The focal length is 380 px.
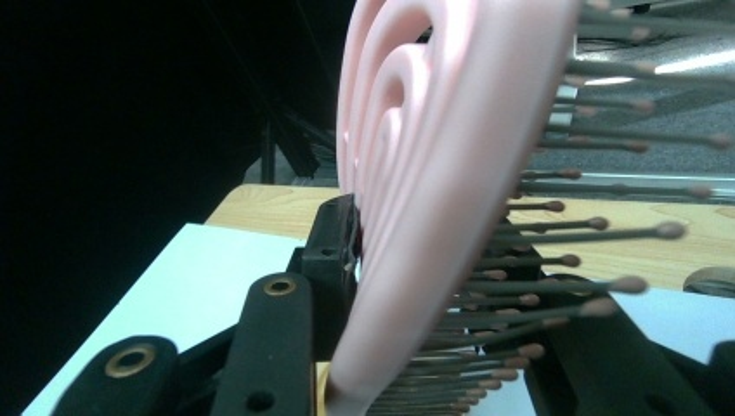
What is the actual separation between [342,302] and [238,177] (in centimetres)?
137.0

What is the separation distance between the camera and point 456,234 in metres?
0.045

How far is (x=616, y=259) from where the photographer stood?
0.294m

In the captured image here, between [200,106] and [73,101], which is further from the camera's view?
[200,106]

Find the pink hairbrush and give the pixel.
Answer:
(434, 174)

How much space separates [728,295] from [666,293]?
0.145 feet

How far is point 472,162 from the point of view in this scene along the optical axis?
0.042m

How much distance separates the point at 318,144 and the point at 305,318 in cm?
146.7

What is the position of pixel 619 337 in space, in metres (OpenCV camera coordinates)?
(0.041, 0.021, 0.060)

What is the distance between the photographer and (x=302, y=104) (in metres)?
1.438

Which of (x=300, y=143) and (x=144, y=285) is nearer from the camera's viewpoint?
(x=144, y=285)

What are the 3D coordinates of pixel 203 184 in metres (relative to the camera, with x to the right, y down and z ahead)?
(-0.537, -0.075, 1.239)

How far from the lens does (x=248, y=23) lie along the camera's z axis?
1.225 meters

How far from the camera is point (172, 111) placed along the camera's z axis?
3.676ft

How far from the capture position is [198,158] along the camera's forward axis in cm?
121.5

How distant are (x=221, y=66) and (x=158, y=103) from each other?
0.850 feet

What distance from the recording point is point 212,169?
1261mm

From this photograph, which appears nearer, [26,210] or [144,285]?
[144,285]
